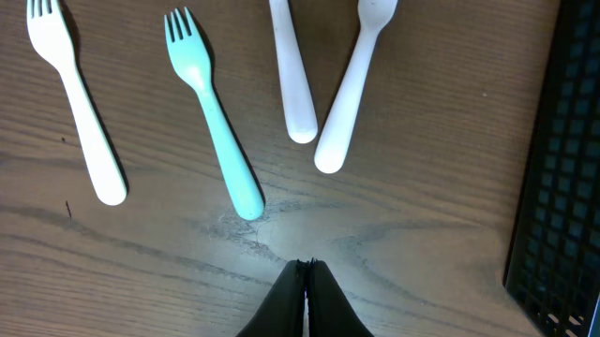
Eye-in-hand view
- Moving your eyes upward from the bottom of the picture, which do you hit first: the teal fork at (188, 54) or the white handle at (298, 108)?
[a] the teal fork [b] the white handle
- [b]
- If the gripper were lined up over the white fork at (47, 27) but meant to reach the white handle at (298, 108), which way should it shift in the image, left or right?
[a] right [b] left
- [a]
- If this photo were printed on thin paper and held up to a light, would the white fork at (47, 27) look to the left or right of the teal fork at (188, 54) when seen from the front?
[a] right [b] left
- [b]
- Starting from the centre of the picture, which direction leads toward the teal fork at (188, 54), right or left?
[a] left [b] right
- [a]
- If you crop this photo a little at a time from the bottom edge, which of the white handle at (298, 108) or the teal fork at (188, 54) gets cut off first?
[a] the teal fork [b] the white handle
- [b]
